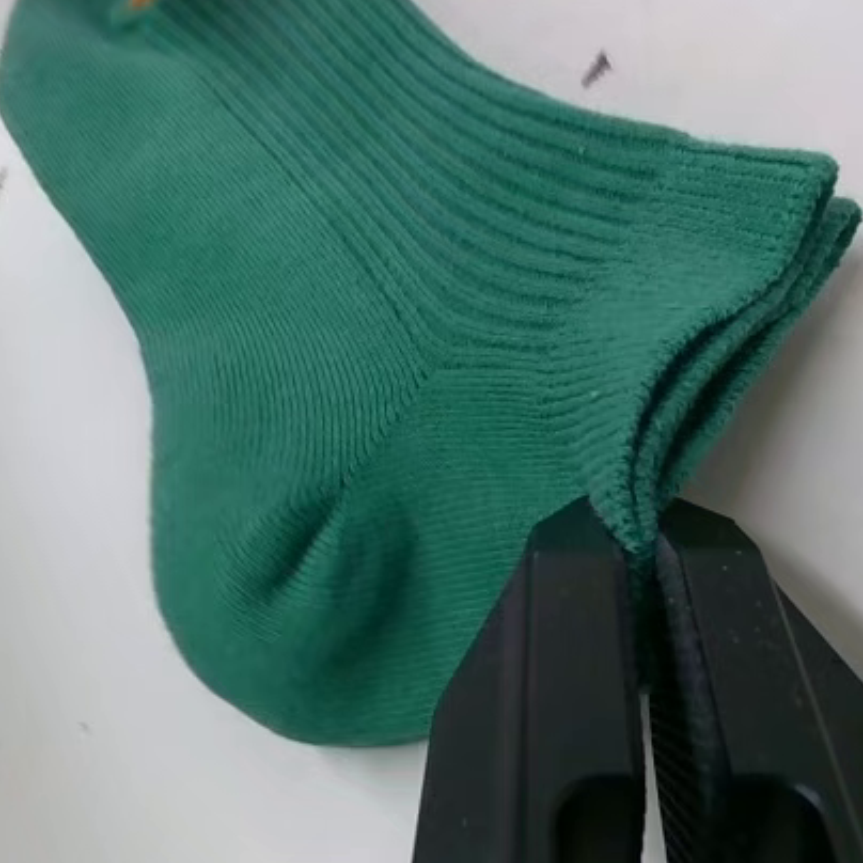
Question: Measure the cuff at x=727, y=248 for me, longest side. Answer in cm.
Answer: The longest visible dimension of the cuff at x=727, y=248 is 4.2 centimeters.

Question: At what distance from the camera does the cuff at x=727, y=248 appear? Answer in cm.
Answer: The cuff at x=727, y=248 has a depth from the camera of 9.4 centimeters.

